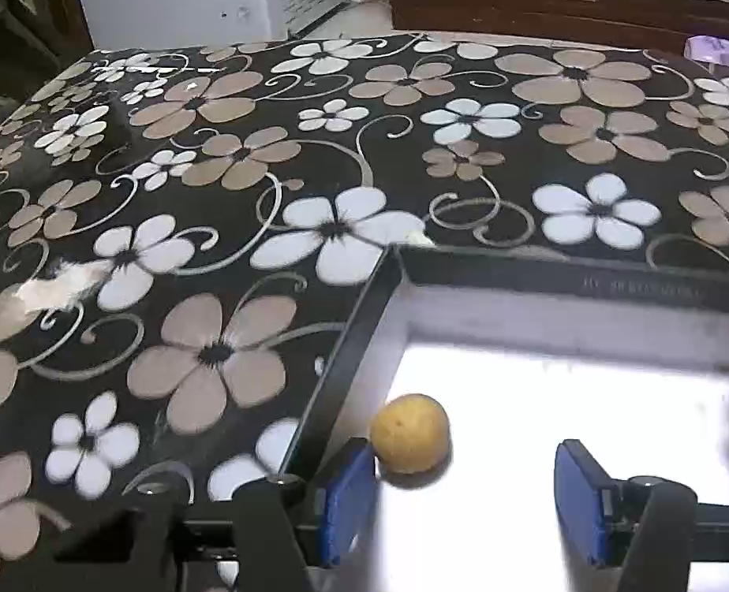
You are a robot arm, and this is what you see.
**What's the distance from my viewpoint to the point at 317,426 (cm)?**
15.3cm.

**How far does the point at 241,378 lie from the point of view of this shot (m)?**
0.218m.

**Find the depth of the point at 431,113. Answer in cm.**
34.4cm.

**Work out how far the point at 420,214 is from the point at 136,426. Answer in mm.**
156mm.

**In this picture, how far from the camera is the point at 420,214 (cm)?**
27.3cm.

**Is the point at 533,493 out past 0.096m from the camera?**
Yes.

